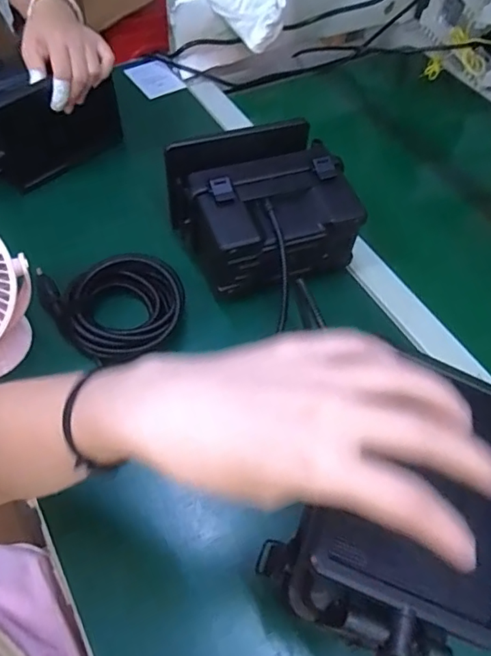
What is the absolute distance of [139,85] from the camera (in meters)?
0.777

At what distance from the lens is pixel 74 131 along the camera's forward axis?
63.0cm

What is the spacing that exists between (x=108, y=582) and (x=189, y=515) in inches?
3.20

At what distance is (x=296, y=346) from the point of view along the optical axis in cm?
24.5

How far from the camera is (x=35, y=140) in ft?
2.010

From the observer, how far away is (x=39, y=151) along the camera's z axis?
0.625 meters

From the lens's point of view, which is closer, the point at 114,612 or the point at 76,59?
the point at 114,612

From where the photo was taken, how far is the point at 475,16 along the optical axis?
0.735m

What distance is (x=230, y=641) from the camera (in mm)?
397

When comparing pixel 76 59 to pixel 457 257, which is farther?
pixel 457 257

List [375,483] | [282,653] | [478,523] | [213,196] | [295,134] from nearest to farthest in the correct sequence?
1. [375,483]
2. [478,523]
3. [282,653]
4. [213,196]
5. [295,134]

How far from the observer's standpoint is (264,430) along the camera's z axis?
21.5 centimetres

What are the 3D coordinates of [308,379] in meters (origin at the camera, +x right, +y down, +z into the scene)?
(0.028, 0.023, 0.231)

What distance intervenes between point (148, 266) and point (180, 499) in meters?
0.245

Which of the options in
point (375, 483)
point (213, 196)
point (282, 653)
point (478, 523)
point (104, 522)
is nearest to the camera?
point (375, 483)

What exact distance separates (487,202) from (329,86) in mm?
357

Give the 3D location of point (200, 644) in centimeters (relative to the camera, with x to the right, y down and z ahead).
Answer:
(-3.5, 24.4, 39.6)

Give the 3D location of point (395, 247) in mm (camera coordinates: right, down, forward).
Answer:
(298, -160, 1017)

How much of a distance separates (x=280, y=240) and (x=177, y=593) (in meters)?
0.325

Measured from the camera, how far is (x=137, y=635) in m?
0.398

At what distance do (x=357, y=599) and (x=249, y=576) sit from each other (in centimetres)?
15.0

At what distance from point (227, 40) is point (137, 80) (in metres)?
0.151

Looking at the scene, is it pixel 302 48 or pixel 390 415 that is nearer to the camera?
pixel 390 415
